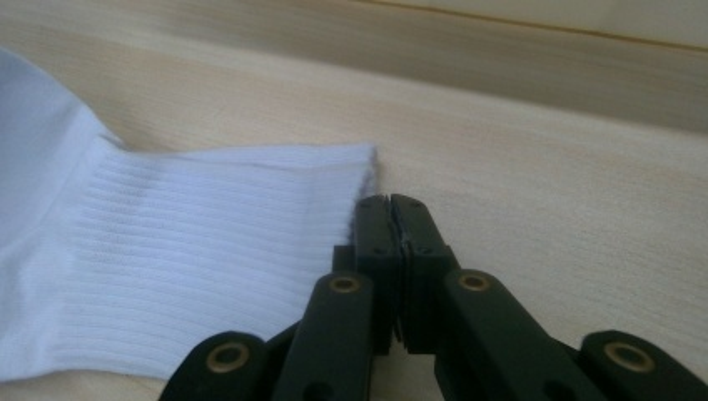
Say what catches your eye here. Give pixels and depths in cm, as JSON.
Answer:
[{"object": "ribbed cuff", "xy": [169, 251], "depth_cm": 10.6}]

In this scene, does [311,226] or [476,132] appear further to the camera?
[476,132]

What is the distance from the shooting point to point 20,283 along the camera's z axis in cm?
12.3

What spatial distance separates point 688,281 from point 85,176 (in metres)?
0.189

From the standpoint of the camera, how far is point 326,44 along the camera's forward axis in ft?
0.468

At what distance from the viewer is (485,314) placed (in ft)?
0.197

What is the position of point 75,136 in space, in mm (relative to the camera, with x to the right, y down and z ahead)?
(-102, -23, 132)

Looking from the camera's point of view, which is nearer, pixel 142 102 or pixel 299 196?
pixel 299 196

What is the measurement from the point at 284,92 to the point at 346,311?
10.2 centimetres

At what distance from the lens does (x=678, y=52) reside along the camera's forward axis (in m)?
0.119

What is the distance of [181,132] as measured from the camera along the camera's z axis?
142 millimetres

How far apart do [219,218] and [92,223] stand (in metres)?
0.044

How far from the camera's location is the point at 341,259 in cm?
8.2

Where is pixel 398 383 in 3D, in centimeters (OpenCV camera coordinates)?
(1.2, 5.0, 9.9)

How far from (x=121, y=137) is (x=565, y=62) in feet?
0.559

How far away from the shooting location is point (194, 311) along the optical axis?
0.319 feet

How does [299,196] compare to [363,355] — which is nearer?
[363,355]

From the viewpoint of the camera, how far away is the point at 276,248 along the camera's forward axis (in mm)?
101
